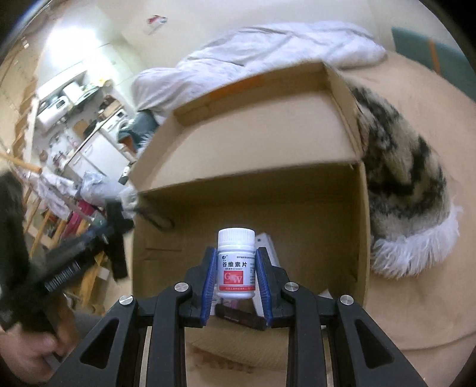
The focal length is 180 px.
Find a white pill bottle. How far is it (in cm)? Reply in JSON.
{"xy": [235, 273], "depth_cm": 10.2}
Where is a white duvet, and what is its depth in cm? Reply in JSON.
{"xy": [247, 51], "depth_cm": 80.2}
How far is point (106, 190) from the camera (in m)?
1.565
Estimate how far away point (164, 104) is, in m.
0.490
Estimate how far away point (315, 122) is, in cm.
16.5
